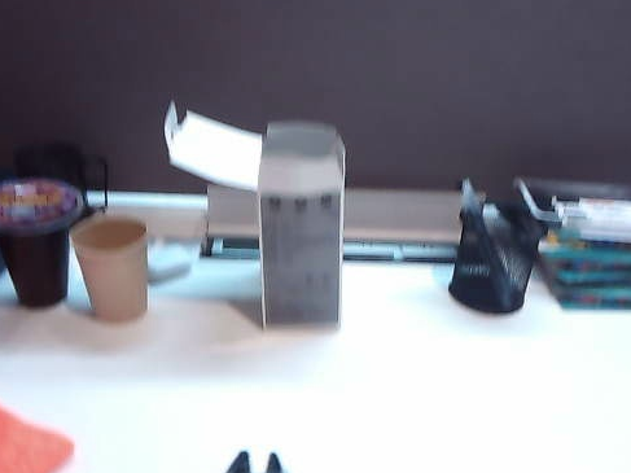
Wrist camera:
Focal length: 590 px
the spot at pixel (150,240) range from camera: 0.74m.
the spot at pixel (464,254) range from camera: 0.65m.
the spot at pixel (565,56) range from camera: 0.71m.
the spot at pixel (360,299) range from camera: 0.65m.
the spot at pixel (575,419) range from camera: 0.51m.
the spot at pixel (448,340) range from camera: 0.60m.
